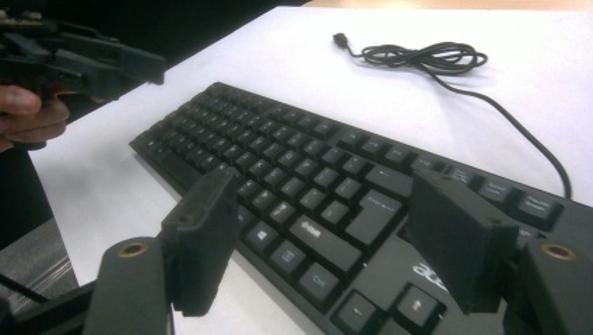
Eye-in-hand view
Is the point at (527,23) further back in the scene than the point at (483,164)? Yes.
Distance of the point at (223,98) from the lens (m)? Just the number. 0.334
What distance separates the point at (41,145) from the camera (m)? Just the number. 0.271
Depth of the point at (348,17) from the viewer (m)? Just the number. 0.463
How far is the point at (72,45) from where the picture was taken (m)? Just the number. 0.247
